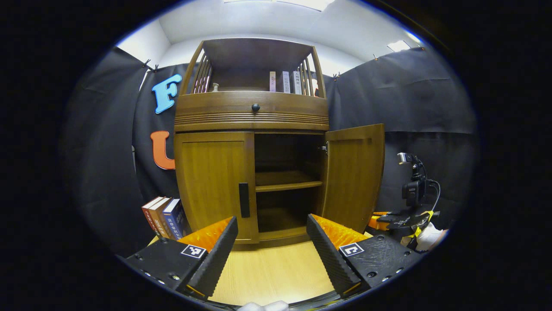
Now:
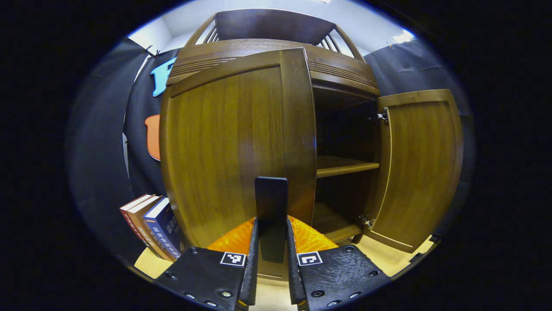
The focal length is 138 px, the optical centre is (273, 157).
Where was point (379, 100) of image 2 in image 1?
[325, 135]
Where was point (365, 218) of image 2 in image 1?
hidden
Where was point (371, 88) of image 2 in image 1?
[320, 125]
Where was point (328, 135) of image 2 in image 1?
[296, 153]
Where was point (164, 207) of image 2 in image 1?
[175, 205]
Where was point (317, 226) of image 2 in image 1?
[282, 224]
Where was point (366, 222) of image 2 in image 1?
hidden
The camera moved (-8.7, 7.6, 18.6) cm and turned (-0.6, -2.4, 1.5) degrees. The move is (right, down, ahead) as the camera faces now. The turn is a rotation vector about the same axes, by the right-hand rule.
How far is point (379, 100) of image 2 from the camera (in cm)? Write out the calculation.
Same point in image 1: (325, 135)
Lens distortion: too large to triangulate
Estimated depth ~ 26.8 cm
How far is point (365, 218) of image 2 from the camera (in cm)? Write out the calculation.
Same point in image 1: hidden, so can't triangulate
Estimated depth ~ 33.6 cm
